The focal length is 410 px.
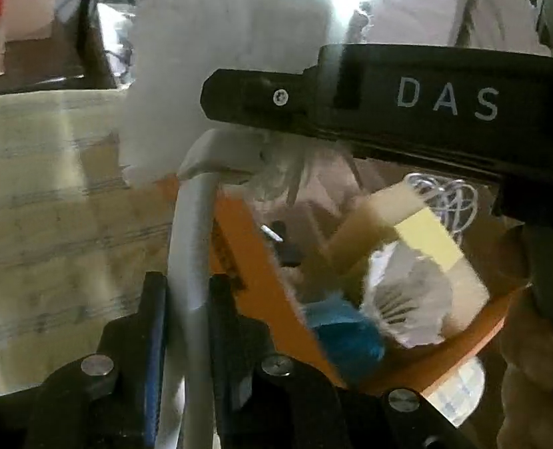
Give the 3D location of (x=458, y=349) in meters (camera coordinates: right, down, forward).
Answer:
(0.121, 0.081, 0.241)

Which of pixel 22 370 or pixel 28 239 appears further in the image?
pixel 28 239

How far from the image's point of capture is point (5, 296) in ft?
0.683

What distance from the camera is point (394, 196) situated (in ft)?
0.989

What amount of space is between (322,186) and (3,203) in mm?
276

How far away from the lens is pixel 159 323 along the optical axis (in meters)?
0.092

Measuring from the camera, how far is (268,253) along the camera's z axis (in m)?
0.199

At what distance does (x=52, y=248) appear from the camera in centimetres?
24.0

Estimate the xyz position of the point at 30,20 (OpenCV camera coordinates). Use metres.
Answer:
(-0.404, -0.345, 0.541)

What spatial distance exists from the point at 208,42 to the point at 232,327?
0.089m

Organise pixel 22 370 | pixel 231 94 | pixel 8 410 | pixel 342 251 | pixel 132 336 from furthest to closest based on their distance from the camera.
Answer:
1. pixel 342 251
2. pixel 22 370
3. pixel 231 94
4. pixel 132 336
5. pixel 8 410

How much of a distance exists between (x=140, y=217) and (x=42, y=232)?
2.84 inches

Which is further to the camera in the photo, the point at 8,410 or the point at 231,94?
the point at 231,94

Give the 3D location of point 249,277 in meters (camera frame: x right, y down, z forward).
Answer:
(-0.014, 0.028, 0.221)

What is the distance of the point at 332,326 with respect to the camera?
0.246 m

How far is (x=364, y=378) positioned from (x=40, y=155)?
0.945 feet

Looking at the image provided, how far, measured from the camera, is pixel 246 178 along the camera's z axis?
0.133m

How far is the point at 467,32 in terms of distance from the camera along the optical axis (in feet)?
3.897

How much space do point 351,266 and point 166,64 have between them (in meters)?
0.225

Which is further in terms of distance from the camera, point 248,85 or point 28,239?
point 28,239

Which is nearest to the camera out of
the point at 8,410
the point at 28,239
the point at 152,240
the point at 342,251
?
the point at 8,410

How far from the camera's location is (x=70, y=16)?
858 millimetres

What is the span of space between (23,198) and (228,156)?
0.205m
